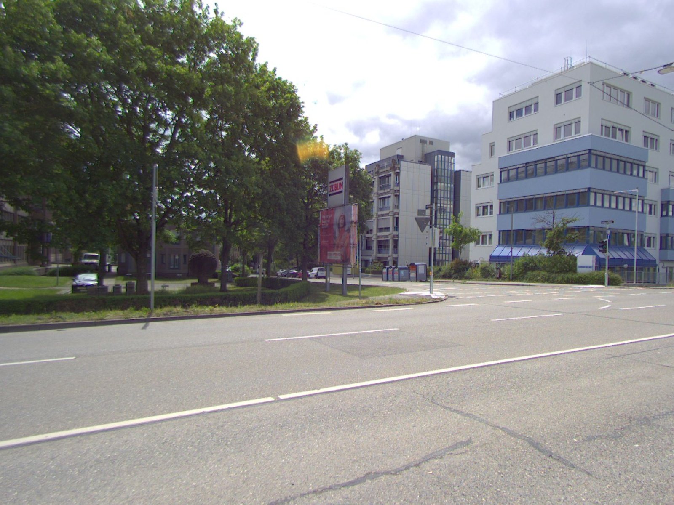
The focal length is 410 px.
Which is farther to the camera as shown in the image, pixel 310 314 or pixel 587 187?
pixel 587 187

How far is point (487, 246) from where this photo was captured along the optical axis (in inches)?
2076

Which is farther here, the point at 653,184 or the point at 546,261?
the point at 653,184

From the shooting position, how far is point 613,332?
8.40m

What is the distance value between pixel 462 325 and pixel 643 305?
8.68 meters

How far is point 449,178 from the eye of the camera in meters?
72.3

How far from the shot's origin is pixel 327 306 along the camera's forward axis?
41.6 feet

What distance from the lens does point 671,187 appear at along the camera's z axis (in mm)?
47834

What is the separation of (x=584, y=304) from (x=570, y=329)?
6.03 m

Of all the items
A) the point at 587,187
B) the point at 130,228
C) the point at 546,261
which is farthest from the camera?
the point at 587,187

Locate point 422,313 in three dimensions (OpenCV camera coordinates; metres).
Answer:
(2.32, 1.59, 11.16)

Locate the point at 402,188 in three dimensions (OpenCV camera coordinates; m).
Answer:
(10.64, -10.02, 67.48)

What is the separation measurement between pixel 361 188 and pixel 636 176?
32773 mm

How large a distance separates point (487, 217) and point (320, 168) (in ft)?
98.1

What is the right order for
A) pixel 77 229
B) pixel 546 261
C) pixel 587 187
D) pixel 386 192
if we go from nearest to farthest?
pixel 77 229, pixel 546 261, pixel 587 187, pixel 386 192

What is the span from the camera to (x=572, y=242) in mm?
41498

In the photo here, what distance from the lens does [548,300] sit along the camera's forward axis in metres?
14.8

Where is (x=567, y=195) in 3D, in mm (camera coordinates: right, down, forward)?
(26785, -6426, 47645)

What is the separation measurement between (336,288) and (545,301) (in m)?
11.6

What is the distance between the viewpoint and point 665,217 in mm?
47292

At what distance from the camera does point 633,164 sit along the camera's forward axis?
44517mm

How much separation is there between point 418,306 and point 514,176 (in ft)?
134
